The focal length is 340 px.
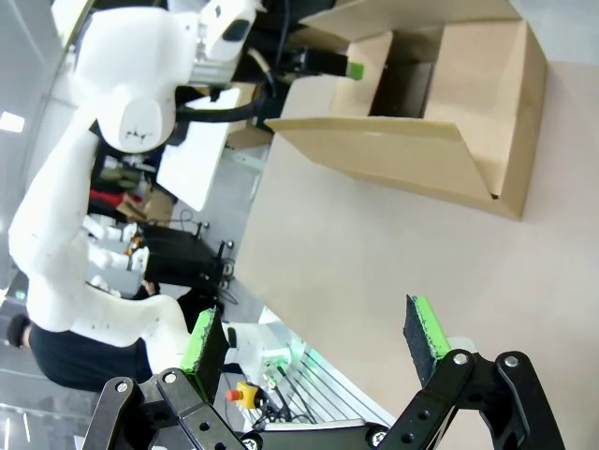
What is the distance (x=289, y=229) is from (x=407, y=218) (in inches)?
13.22

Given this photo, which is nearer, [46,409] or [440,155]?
[440,155]

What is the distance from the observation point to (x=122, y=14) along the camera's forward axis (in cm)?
25.8

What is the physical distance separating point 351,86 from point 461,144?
322 millimetres

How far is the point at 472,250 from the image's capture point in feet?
1.453

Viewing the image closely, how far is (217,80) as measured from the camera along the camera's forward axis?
0.345 meters

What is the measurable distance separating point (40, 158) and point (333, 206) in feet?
22.441

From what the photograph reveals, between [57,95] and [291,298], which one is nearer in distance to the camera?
[291,298]

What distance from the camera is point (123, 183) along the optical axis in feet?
22.388

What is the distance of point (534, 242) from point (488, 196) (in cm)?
10.8

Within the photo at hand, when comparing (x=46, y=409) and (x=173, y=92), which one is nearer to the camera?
(x=173, y=92)

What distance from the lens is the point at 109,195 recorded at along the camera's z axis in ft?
21.168

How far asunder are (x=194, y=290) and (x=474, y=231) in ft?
9.582

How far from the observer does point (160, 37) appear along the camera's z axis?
28.1 centimetres

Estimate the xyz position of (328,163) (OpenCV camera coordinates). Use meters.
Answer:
(0.052, -0.120, 0.589)

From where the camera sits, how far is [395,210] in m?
0.571

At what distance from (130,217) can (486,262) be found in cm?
631.2

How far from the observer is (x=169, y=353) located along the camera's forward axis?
2.164 feet

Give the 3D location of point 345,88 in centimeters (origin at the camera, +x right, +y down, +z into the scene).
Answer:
(8.3, -25.3, 56.4)

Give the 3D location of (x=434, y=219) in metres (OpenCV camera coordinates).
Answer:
(0.212, -0.019, 0.504)

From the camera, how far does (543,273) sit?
0.351m

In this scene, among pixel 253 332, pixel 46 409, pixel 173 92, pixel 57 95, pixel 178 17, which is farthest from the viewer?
pixel 57 95

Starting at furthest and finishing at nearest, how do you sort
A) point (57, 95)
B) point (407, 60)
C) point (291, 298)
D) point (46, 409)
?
1. point (57, 95)
2. point (46, 409)
3. point (291, 298)
4. point (407, 60)
